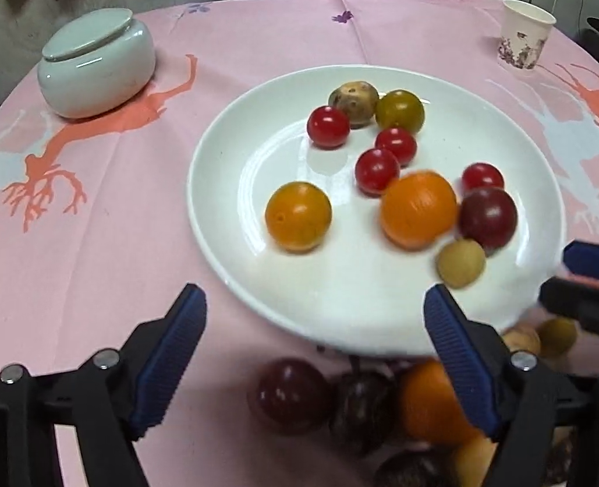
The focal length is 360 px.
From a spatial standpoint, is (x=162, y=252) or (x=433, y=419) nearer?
(x=433, y=419)

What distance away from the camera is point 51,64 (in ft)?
0.846

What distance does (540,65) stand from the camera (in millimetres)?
355

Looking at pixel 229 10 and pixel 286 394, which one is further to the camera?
pixel 229 10

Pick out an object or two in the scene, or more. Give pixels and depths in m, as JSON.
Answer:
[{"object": "yellow-orange fruit", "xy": [298, 217], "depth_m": 0.193}, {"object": "white plate", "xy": [256, 150], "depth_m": 0.260}, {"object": "pale lidded ceramic jar", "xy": [96, 69], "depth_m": 0.270}, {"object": "dark red plum", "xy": [487, 217], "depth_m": 0.184}, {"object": "paper cup", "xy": [527, 39], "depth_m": 0.306}]

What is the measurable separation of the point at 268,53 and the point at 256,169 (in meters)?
0.184

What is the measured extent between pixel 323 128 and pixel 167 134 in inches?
5.35

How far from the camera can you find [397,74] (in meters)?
0.288

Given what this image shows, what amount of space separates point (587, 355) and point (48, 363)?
0.338 meters

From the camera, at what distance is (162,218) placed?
0.235 m

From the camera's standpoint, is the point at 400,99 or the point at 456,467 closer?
the point at 456,467

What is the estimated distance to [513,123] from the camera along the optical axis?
24.3 cm

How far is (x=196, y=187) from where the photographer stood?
0.697 feet

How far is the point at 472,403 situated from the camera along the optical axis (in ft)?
0.245

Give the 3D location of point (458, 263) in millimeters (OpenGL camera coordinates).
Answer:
(86, -13, -182)

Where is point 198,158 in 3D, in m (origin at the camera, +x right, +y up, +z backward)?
(-0.067, 0.055, -0.224)

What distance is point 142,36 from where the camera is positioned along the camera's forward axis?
29.9 cm

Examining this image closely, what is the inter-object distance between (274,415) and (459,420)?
0.262 feet
